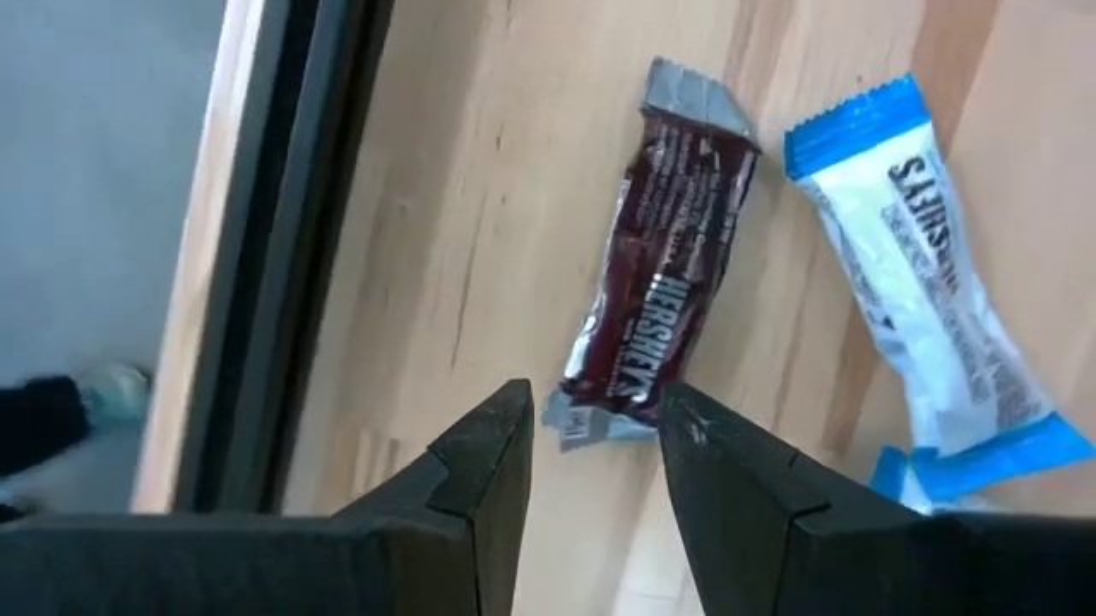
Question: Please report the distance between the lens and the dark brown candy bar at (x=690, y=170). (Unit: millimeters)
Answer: About 122 mm.

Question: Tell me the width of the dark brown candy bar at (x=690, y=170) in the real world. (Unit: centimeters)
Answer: Close to 2.6 cm.

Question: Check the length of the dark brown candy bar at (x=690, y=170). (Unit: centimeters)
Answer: Around 8.6 cm, longest side.

